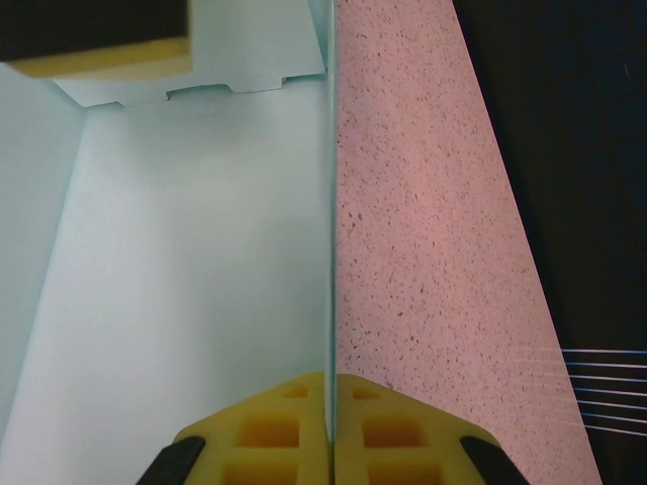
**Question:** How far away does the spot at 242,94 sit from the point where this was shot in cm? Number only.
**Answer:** 18

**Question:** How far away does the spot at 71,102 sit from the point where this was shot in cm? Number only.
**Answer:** 16

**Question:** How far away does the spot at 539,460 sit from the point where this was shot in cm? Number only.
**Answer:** 38

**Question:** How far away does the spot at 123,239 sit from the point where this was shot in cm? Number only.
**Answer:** 16

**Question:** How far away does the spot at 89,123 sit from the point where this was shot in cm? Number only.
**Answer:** 17

